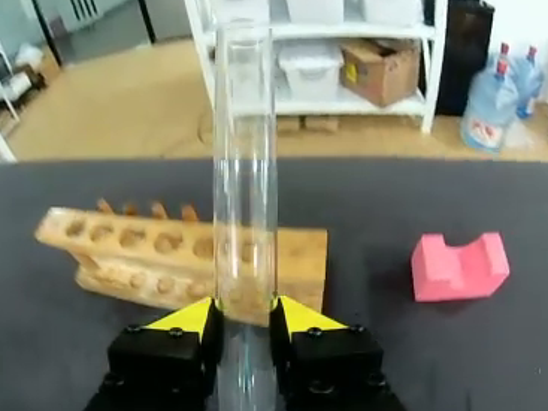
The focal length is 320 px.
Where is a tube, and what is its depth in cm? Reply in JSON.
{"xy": [245, 196], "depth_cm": 9.9}
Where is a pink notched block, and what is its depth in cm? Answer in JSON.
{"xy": [465, 271], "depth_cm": 21.8}
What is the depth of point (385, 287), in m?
0.246
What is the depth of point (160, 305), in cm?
25.6
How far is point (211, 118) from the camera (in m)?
1.909
